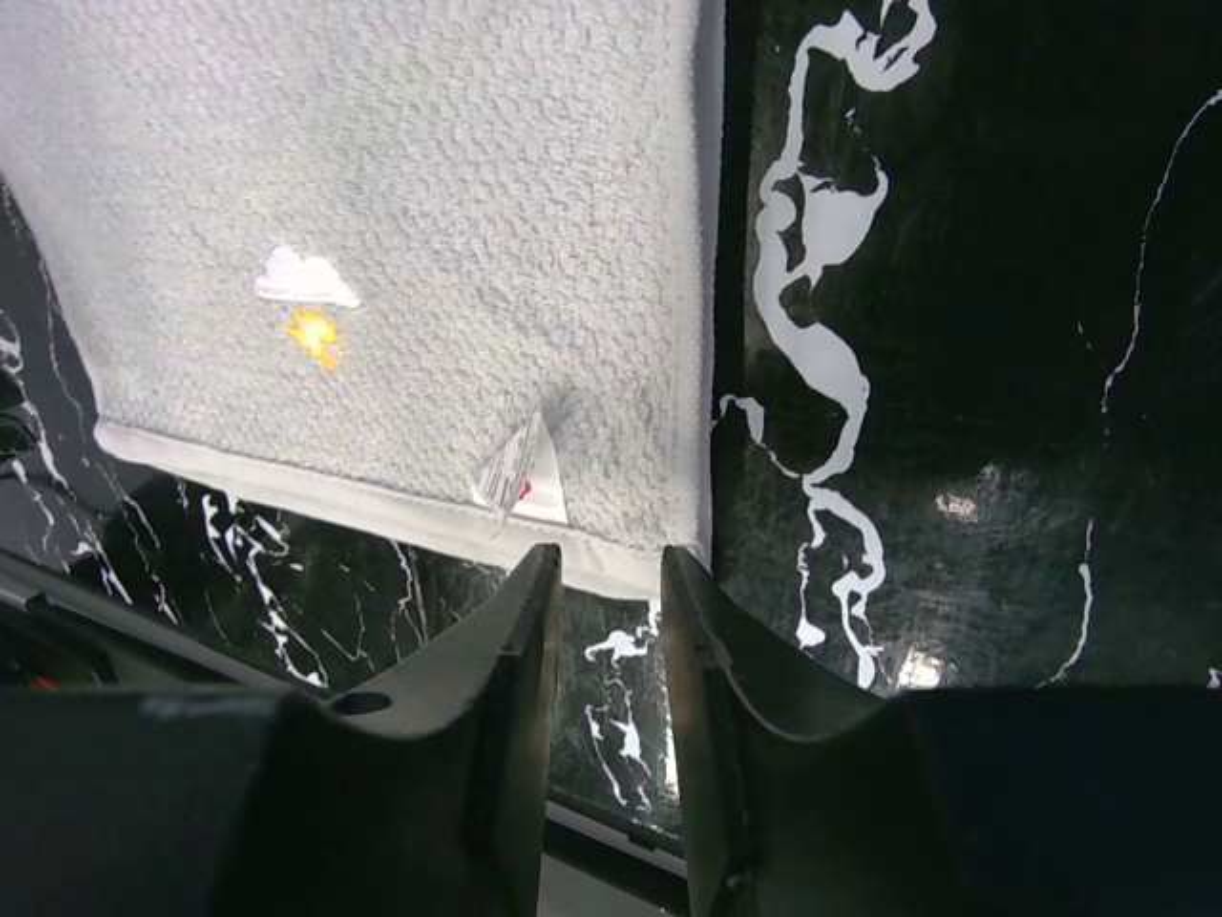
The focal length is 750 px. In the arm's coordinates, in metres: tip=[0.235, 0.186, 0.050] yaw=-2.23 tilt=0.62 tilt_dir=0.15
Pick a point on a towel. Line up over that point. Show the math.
Towel: at (379, 249)
Spot straight below the gripper: (670, 499)
Gap right in the image ≈ -0.084 m
Gap up in the image ≈ 0.050 m
Image right, in the arm's axes = (cos(yaw), sin(yaw)) = (cos(-2.23), sin(-2.23)) = (-0.612, -0.790)
Image up, in the arm's axes = (-sin(yaw), cos(yaw)) = (0.790, -0.612)
Move = gap right × image right + gap up × image up = -0.084 × (-0.612, -0.790) + 0.050 × (0.790, -0.612) = (0.091, 0.036) m
Target = tip + move = (0.235, 0.186) + (0.091, 0.036) = (0.326, 0.222) m
Length of the move = √(0.091² + 0.036²) = 0.098 m
Lined up already (within 0.02 m)? 0.098 ≥ 0.02, so no
